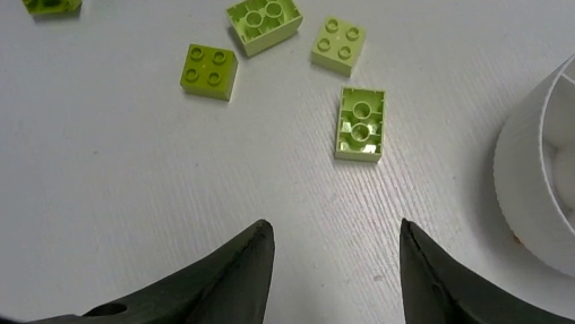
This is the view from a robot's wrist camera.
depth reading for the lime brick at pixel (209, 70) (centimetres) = 31.1
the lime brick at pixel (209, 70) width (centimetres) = 3.5
